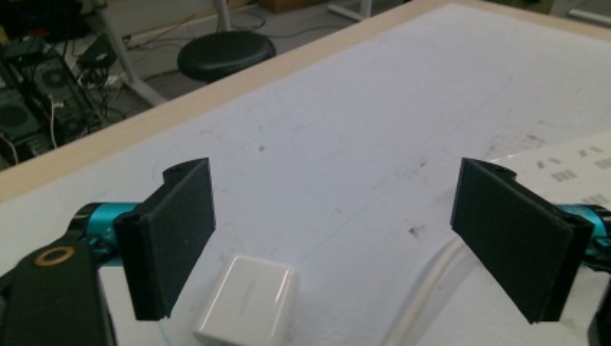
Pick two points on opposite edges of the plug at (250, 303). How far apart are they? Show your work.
Actual size ≈ 4.4 cm
Endpoints: (214, 295), (290, 312)
Size in the image = √((290 − 214)² + (312 − 295)²) = 78 px
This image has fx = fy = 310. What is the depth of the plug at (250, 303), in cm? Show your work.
Depth = focal length × actual size / size in the image = 310 × 4.4 / 78 = 17.5 cm
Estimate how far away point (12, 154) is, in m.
1.101
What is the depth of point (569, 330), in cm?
18.4
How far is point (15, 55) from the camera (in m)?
1.137
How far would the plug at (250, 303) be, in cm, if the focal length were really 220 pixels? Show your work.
Depth = focal length × actual size / size in the image = 220 × 4.4 / 78 = 12.4 cm
